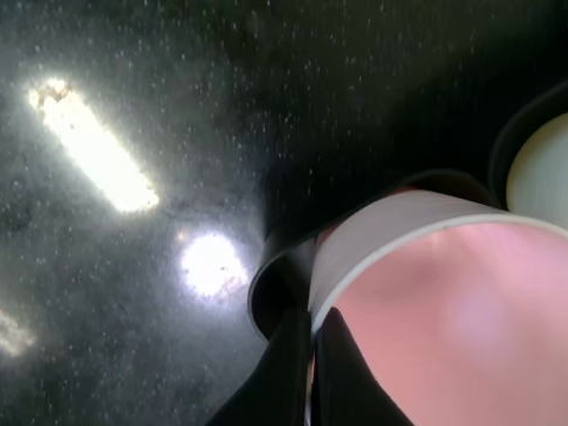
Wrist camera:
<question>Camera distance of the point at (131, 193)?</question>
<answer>15.2 centimetres</answer>
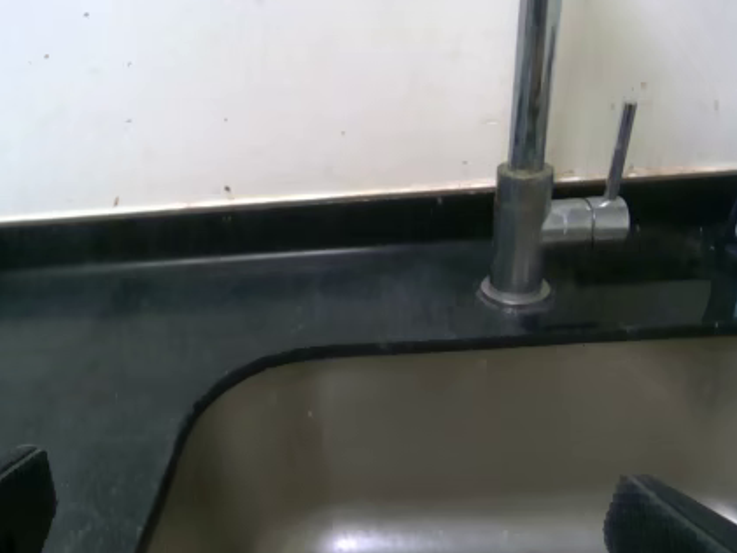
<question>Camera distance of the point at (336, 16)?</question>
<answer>42.8 centimetres</answer>
